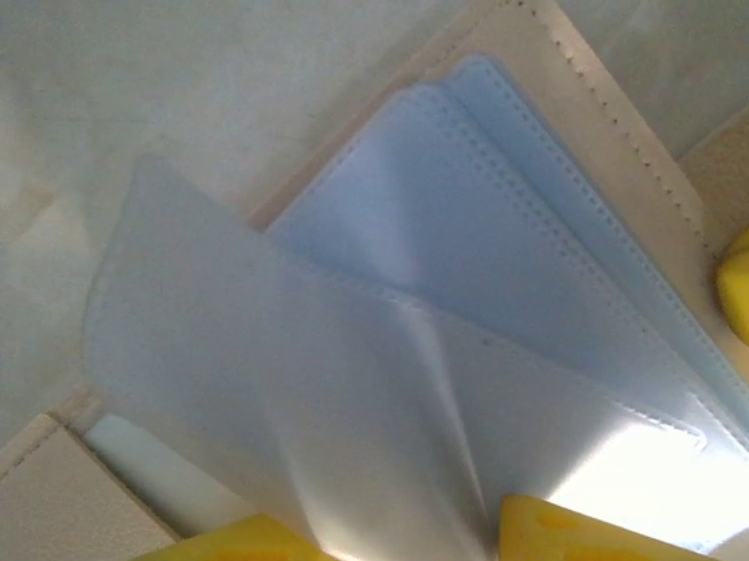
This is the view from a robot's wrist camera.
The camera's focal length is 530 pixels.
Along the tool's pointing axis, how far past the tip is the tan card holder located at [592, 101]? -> 0.027 m
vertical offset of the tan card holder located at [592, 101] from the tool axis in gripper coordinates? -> up by 0.067 m
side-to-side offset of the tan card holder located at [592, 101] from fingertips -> right by 0.028 m
